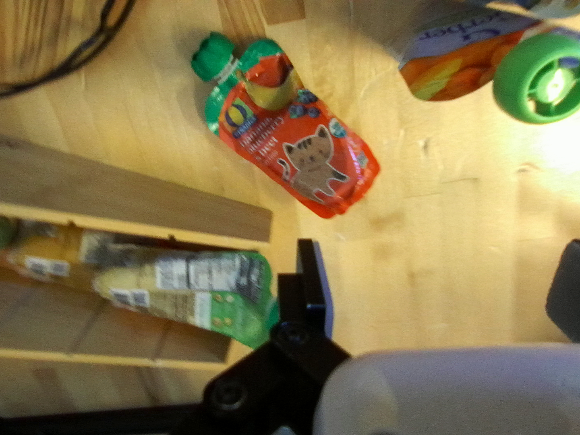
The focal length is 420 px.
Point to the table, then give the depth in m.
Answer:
[435,218], 0.347 m

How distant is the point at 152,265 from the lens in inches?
12.16

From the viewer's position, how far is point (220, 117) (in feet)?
0.988

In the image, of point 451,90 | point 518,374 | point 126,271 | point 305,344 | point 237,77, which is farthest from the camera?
point 126,271

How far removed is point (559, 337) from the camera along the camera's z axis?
0.394 metres

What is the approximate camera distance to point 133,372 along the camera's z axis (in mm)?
429

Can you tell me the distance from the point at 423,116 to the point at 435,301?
0.164 metres

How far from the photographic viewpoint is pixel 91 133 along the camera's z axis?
12.69 inches

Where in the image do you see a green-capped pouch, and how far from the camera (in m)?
(443, 68), 0.199 m

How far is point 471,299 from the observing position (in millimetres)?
378

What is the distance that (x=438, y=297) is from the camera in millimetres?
378

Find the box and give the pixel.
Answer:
(64,181)

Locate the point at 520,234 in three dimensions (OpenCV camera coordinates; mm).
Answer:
(185, 14, 351)

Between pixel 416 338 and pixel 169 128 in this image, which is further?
pixel 416 338

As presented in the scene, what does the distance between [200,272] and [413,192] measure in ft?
0.576

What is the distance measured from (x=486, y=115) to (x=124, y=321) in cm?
32.8

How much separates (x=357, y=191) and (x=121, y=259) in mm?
183

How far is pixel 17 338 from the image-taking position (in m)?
0.306

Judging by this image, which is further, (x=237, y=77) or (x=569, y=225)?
(x=569, y=225)

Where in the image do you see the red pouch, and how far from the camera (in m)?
(306,154), 0.299 m

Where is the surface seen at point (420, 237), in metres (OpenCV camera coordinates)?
(0.107, 0.016, 0.354)
